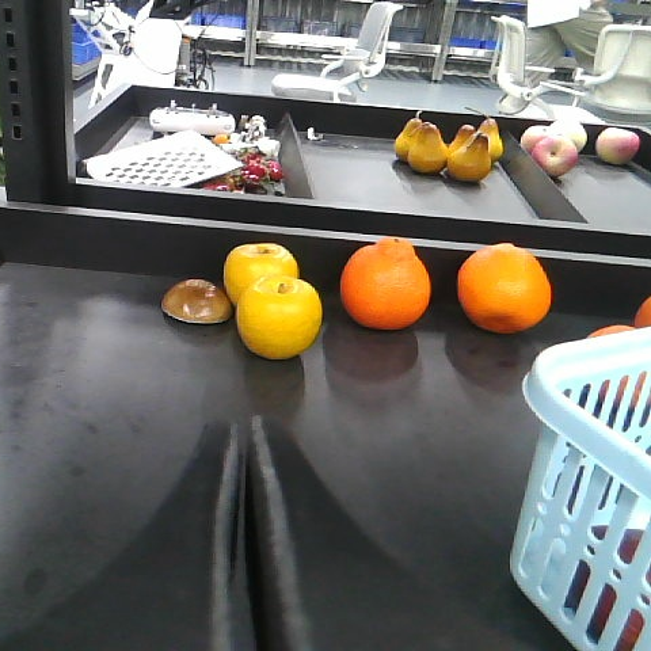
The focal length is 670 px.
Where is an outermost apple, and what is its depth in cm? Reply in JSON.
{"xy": [554, 152], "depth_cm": 130.8}
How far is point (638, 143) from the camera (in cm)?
143.4
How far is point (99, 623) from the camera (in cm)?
6.0
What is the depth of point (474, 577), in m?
0.44
